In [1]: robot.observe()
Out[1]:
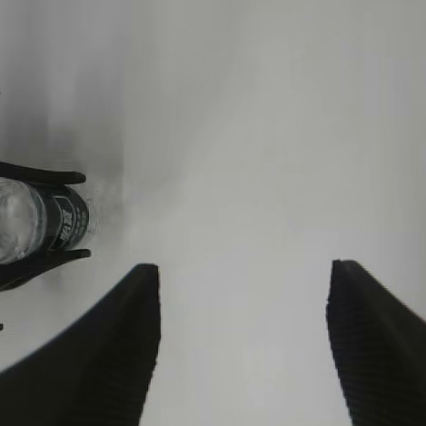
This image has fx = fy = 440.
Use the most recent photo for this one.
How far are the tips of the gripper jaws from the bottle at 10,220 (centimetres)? 19.6
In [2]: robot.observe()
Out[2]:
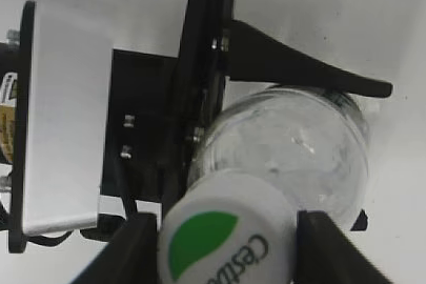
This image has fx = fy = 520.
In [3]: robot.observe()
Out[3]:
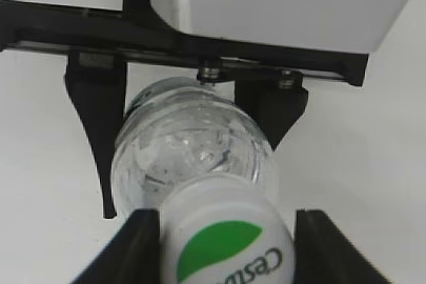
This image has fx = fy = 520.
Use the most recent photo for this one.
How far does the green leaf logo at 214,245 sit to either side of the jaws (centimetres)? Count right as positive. -0.3
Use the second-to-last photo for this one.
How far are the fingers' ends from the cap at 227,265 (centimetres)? 0.9
